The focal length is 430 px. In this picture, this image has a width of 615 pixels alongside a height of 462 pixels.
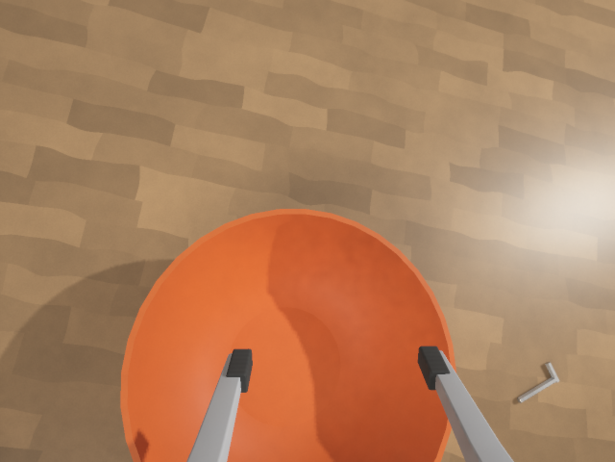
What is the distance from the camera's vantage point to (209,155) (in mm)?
292

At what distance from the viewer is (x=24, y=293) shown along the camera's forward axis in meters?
0.250

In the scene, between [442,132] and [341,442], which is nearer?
[341,442]

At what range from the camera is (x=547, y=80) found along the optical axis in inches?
14.54

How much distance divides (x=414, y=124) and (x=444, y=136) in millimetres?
25

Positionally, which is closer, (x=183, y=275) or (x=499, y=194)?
(x=183, y=275)

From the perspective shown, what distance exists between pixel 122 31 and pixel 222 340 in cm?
22.0

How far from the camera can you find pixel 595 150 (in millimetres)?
363

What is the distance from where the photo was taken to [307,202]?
299mm

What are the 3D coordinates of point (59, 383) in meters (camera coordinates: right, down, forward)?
(-0.140, 0.086, 0.244)

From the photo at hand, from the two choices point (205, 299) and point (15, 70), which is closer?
point (205, 299)

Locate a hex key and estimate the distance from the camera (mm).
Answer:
(541, 385), 302 mm

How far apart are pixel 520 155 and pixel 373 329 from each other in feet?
0.628

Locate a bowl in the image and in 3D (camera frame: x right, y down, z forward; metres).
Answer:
[306,341], at (-0.001, 0.069, 0.274)

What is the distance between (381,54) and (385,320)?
0.206 meters

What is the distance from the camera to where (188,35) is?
309mm

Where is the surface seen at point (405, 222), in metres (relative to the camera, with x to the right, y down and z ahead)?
(0.070, -0.006, 0.311)

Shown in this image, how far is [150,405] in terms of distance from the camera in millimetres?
217

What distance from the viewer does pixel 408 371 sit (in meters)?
0.258
